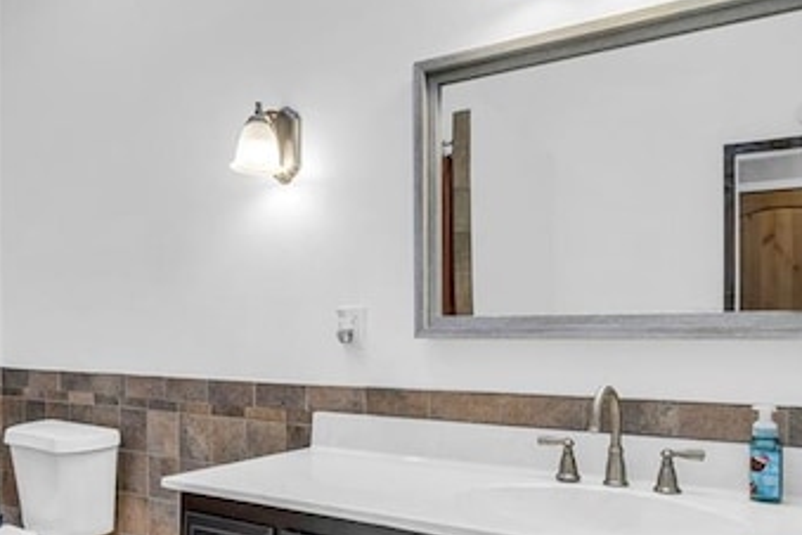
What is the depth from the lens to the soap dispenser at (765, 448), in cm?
137.3
